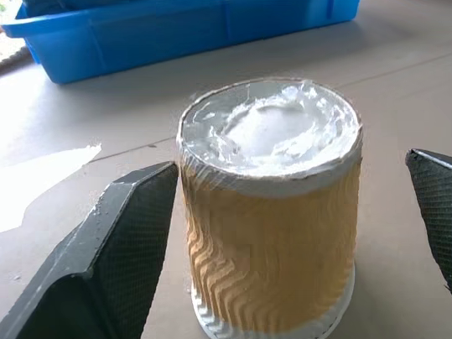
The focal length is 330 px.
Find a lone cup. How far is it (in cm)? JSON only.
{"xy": [271, 216], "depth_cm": 8.6}
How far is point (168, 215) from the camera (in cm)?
9.1
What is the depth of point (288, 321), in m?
0.107
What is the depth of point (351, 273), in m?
0.136
